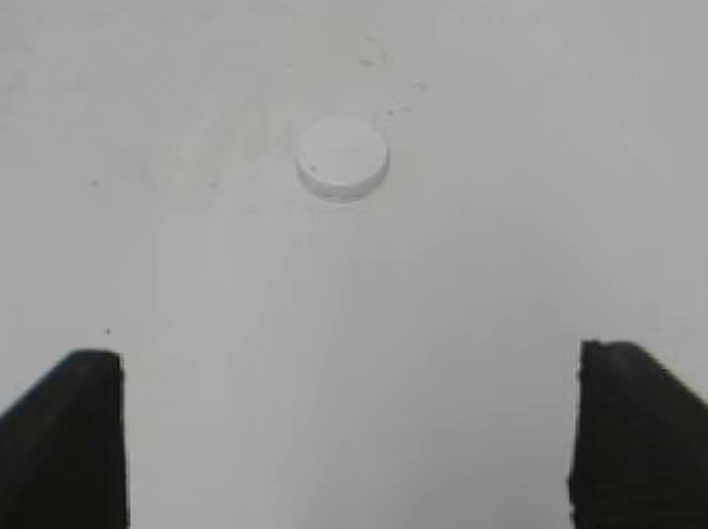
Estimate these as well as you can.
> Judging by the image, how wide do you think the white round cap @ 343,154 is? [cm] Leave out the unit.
4
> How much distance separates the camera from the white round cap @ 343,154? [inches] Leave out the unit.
17
